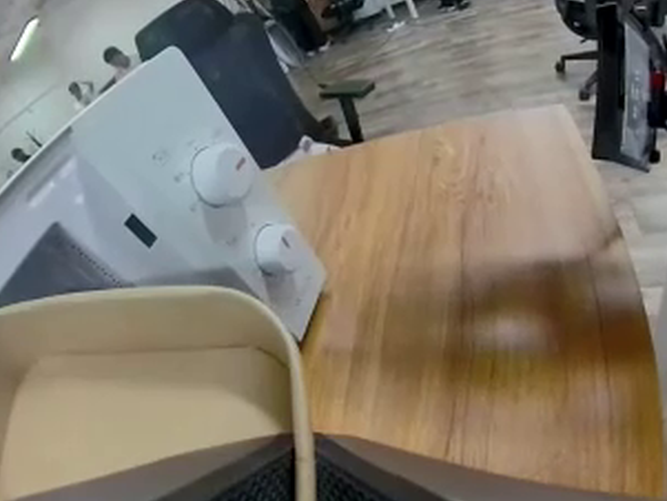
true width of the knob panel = 41 mm
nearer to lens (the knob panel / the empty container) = the empty container
